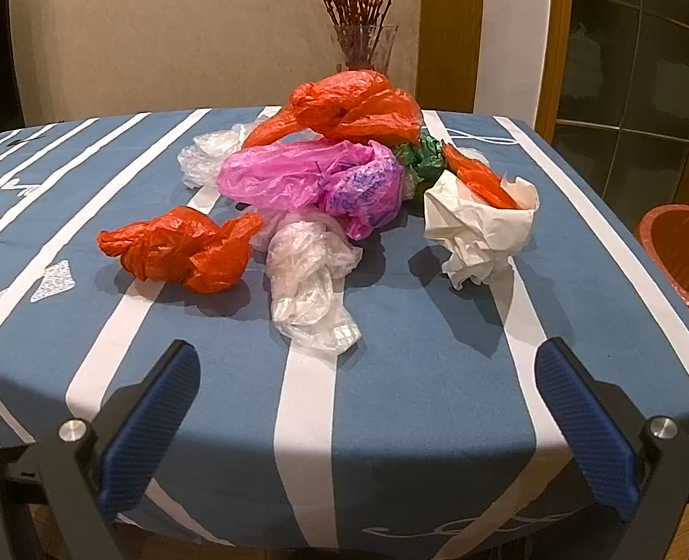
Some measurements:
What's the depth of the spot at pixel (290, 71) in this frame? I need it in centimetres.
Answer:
97.5 centimetres.
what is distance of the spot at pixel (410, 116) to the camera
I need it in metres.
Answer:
0.316 metres.
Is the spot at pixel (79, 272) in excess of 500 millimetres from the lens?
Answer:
No.
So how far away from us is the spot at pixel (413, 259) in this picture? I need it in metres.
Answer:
0.305 metres.
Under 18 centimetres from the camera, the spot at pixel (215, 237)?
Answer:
No.
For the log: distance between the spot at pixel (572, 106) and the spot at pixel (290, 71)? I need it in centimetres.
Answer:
102.9 centimetres.
